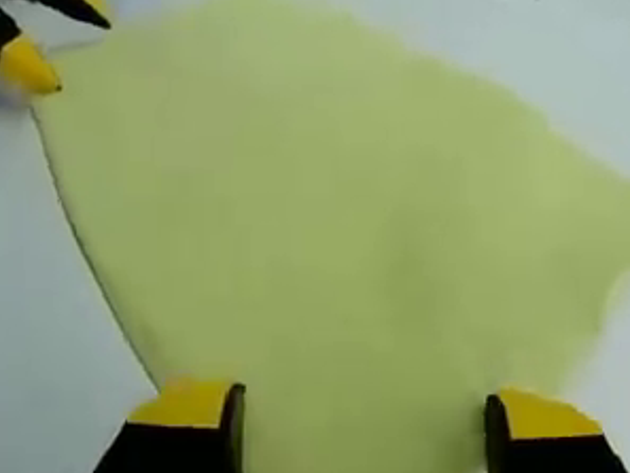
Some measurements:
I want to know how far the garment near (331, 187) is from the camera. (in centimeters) 18.9
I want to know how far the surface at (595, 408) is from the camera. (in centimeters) 12.3
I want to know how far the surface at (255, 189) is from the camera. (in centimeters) 19.2
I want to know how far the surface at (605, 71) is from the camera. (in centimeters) 25.9
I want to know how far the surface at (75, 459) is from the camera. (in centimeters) 12.1
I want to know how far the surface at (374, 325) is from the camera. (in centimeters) 14.9
